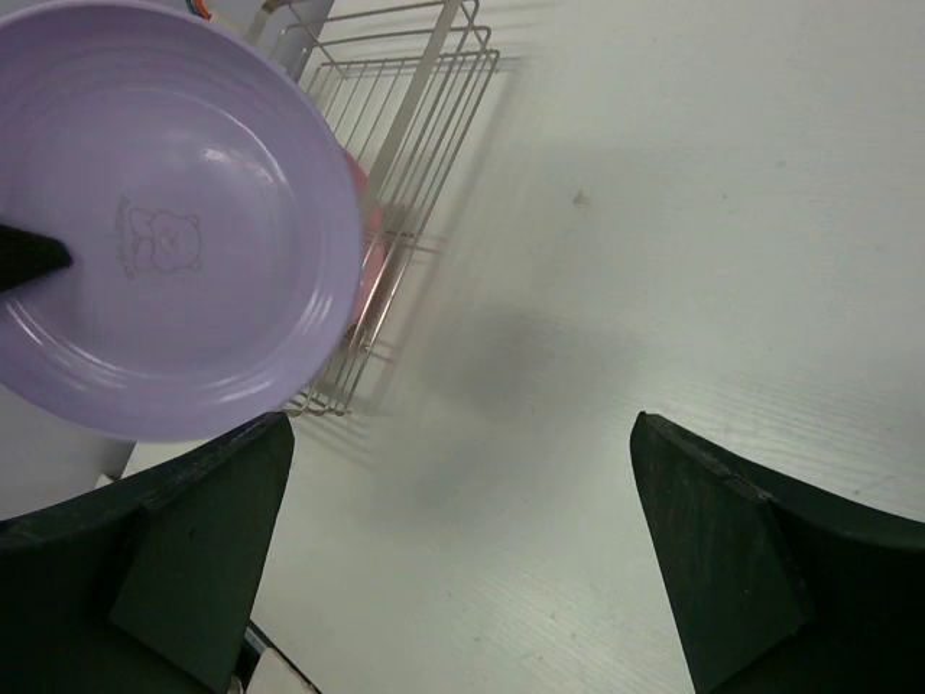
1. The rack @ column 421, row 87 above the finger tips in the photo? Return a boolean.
true
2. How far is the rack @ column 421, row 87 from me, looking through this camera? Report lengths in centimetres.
44.2
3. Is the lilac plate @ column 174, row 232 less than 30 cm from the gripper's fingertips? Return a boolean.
true
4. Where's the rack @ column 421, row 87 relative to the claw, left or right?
left
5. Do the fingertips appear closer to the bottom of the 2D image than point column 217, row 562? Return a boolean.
false
